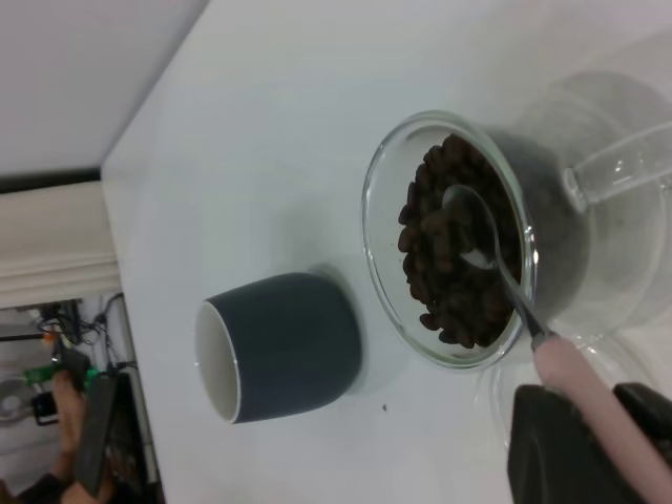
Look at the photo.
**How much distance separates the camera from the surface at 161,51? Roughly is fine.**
63 cm

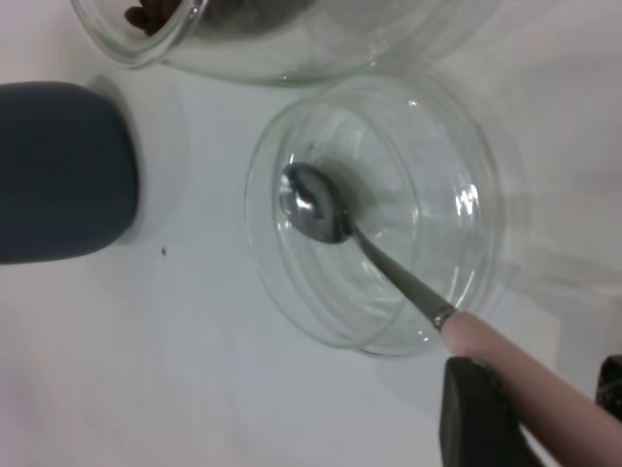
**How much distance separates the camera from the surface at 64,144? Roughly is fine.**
28 cm

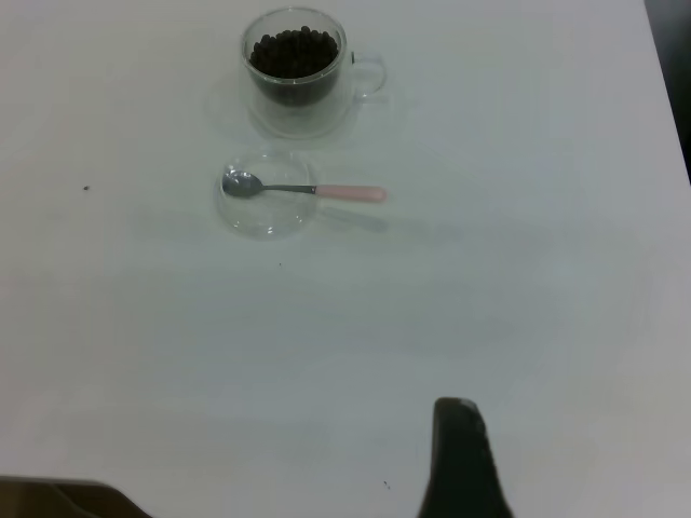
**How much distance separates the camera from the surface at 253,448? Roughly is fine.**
45 cm

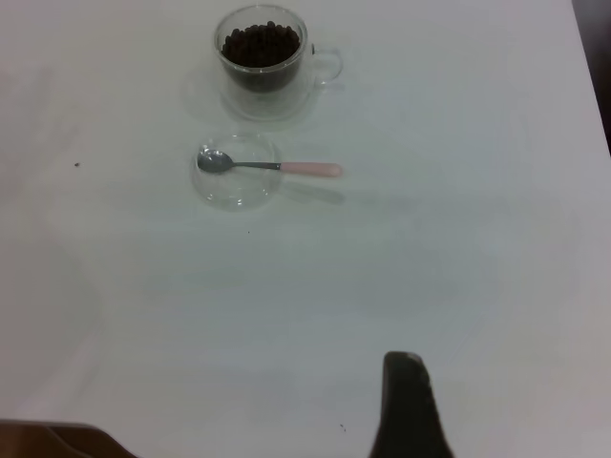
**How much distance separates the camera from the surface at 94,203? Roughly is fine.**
52 cm

